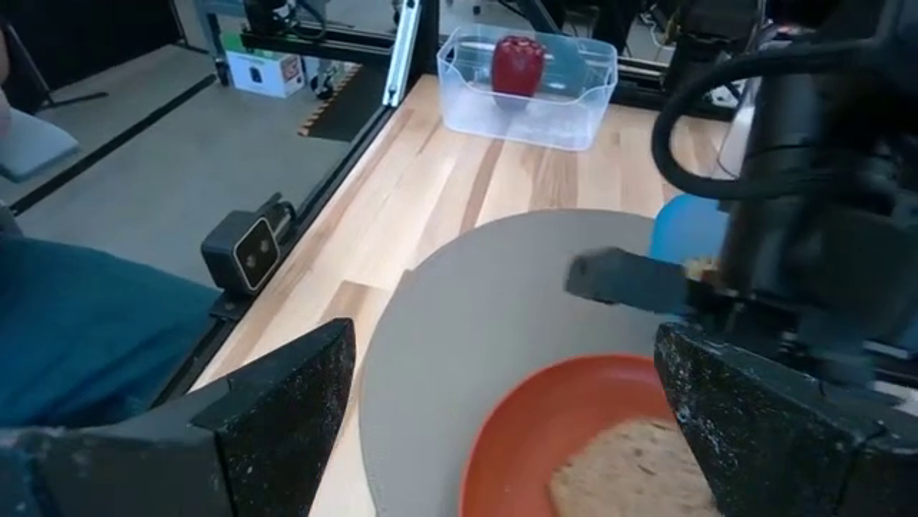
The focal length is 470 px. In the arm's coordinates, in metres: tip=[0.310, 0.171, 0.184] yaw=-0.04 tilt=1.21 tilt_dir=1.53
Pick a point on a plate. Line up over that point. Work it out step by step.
Plate: pixel (594, 392)
Spot straight below the gripper: below the picture
Offset right in the picture: about 0.074 m
Offset up in the picture: about 0.099 m
Picture right, in the arm's axes = (cos(yaw), sin(yaw)) = (cos(-0.04), sin(-0.04)) = (0.999, -0.040)
Picture up, in the arm's axes = (-sin(yaw), cos(yaw)) = (0.040, 0.999)
Move = offset right * picture right + offset up * picture up = 0.074 * (0.999, -0.040) + 0.099 * (0.040, 0.999) = (0.078, 0.096) m
Goal = tip + move = (0.310, 0.171) + (0.078, 0.096) = (0.388, 0.267) m
Length of the move = sqrt(0.078^2 + 0.096^2) = 0.124 m
Lined up before moving (within 0.02 m)? 0.124 >= 0.02, so no
